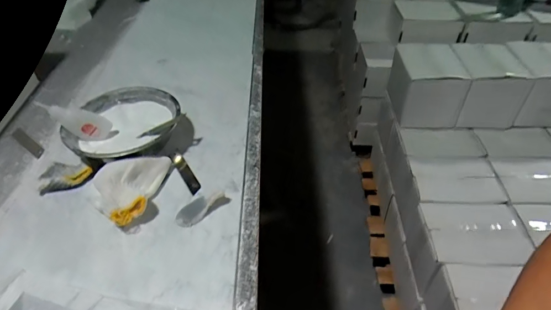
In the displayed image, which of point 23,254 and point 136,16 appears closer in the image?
point 23,254

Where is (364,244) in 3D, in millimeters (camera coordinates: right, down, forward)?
(331, 335, 1342)

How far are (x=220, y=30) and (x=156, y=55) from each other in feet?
0.55

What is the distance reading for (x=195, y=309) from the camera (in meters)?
0.37

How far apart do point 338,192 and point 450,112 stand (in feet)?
1.93

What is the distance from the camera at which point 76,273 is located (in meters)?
0.40

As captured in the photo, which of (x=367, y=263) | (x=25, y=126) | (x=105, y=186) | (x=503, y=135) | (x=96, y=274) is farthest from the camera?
(x=367, y=263)

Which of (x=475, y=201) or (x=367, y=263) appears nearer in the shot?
(x=475, y=201)

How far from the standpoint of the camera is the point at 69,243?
434 mm

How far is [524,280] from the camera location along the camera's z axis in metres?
0.31

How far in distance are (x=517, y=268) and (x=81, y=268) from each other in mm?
841

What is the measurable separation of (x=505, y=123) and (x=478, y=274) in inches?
24.79

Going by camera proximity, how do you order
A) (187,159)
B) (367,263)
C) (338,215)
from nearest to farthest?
1. (187,159)
2. (367,263)
3. (338,215)

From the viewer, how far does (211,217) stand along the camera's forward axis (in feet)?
1.53

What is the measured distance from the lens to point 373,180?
1.50 metres

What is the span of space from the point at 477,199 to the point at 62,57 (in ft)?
3.60

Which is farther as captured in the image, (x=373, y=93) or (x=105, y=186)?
(x=373, y=93)

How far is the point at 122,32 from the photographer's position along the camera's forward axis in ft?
3.12

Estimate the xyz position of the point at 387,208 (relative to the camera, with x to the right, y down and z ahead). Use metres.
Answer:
(0.391, 0.189, 1.262)

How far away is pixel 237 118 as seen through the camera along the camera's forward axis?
0.62m

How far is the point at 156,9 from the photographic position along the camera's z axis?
1056mm

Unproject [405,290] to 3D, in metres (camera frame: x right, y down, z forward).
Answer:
(0.370, 0.385, 1.022)

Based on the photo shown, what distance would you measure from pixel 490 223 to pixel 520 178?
19.1 cm
